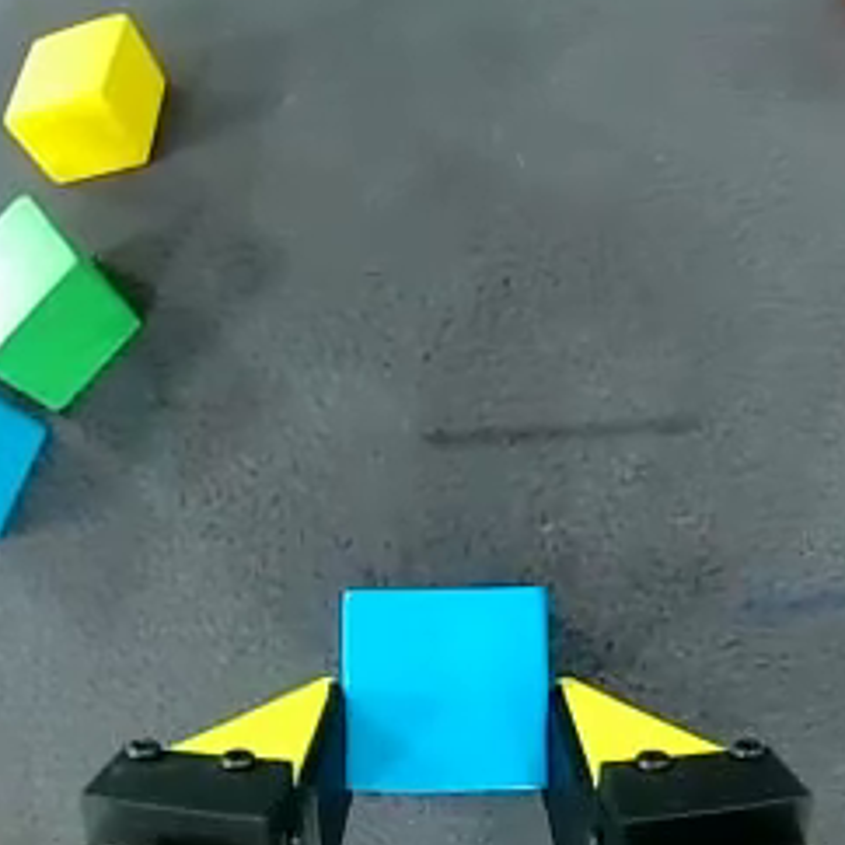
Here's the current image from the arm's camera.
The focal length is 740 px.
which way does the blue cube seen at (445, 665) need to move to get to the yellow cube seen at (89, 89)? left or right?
left
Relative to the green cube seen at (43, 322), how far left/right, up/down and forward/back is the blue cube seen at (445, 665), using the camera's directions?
right by 8.3 centimeters, down by 5.3 centimeters and back by 3.3 centimeters
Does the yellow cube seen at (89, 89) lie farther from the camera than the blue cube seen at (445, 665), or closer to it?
farther
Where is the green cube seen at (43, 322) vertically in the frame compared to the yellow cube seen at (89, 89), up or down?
down
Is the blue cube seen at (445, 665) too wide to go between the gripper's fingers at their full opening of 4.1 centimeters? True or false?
false
